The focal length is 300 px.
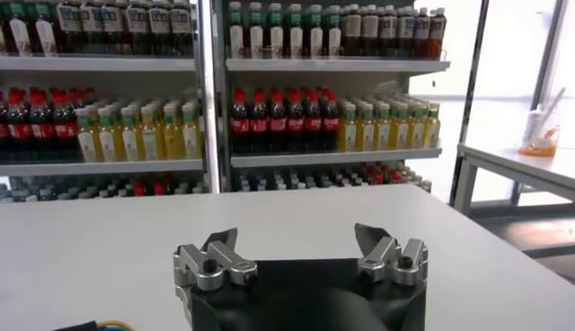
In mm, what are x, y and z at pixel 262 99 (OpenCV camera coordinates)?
(-108, -265, 1135)

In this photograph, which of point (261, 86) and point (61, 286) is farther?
point (261, 86)

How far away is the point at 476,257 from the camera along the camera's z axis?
1.364 ft

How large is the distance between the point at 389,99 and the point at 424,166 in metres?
0.796

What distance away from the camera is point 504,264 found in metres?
0.400

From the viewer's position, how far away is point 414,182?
1311 millimetres

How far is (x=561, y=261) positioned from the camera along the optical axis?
1595 millimetres

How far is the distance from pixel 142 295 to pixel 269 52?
38.35 inches

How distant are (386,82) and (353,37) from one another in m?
0.464

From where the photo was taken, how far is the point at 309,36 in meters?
1.115

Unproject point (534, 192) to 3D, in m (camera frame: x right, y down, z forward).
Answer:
(1.860, 0.182, 2.258)

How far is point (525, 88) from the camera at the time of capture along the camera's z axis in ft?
6.447

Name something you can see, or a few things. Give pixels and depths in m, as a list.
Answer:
- shelves (337, 157): 1.189 m

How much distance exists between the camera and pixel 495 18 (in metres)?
1.780

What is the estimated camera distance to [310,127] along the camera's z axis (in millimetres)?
1165

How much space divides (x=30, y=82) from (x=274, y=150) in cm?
110.4

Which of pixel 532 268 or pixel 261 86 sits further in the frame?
pixel 261 86

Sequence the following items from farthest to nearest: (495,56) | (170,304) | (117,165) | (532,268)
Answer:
(495,56) > (117,165) > (532,268) > (170,304)
